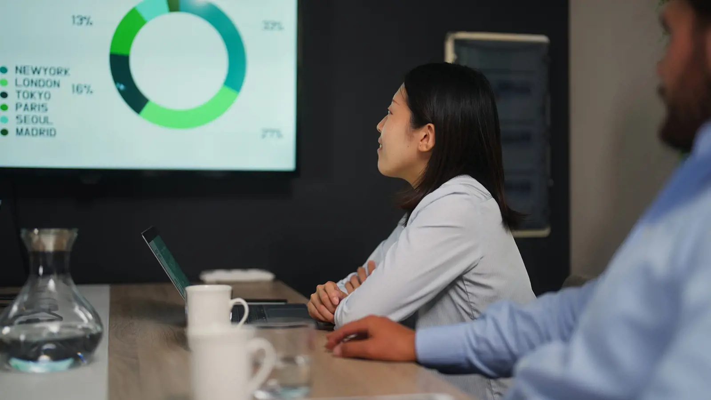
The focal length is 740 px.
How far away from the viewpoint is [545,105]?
10.7 ft

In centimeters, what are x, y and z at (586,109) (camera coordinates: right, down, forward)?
(102, -40, 326)

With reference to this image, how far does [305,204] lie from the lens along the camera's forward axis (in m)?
3.04

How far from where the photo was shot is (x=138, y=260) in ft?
9.42

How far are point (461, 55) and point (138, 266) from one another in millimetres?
1593

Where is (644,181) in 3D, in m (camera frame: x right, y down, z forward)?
(1.16, -0.08, 2.95)

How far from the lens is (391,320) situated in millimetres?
1403

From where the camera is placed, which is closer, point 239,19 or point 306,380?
point 306,380

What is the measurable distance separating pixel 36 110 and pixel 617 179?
2314 millimetres

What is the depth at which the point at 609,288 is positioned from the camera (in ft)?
2.98

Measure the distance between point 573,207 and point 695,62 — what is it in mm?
2532

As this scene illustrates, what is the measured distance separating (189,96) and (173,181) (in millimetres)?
339

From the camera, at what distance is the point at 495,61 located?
318 centimetres

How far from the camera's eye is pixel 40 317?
1237 millimetres

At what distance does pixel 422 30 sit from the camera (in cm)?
314

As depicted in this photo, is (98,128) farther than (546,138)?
No

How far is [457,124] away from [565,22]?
1.78m

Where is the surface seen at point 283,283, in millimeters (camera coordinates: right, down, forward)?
(-281, 324, 2859)

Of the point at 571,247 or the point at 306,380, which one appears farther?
the point at 571,247

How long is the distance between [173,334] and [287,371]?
67 centimetres

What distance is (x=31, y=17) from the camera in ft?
8.70

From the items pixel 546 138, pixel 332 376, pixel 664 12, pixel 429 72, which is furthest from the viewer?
pixel 546 138

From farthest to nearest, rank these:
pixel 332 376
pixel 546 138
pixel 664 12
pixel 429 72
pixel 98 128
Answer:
pixel 546 138
pixel 98 128
pixel 429 72
pixel 332 376
pixel 664 12
